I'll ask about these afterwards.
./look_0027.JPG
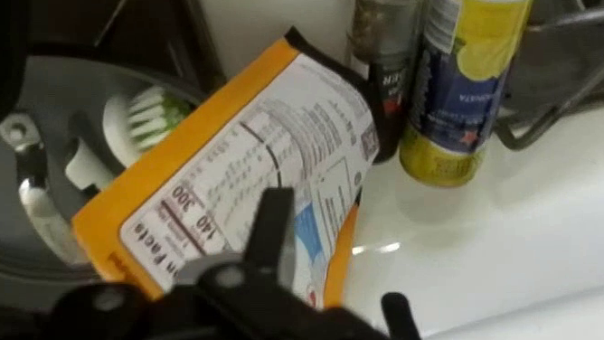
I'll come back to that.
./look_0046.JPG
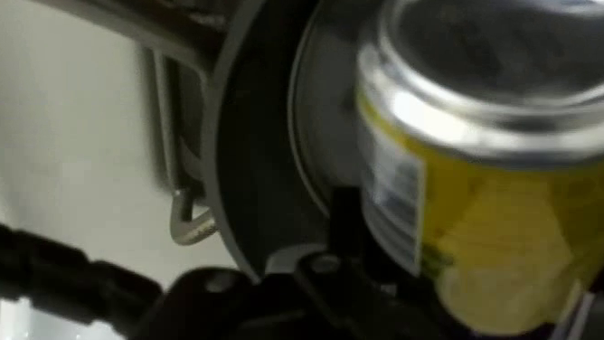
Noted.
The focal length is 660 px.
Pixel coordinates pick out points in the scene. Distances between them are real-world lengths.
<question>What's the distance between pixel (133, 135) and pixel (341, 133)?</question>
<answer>11cm</answer>
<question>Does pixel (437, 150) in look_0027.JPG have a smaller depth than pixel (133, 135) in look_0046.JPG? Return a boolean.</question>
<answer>False</answer>
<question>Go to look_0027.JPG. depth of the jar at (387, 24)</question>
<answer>36cm</answer>
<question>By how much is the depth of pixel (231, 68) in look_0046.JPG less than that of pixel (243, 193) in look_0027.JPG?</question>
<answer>14cm</answer>
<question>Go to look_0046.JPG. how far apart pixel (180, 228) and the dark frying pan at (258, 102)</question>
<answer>11cm</answer>
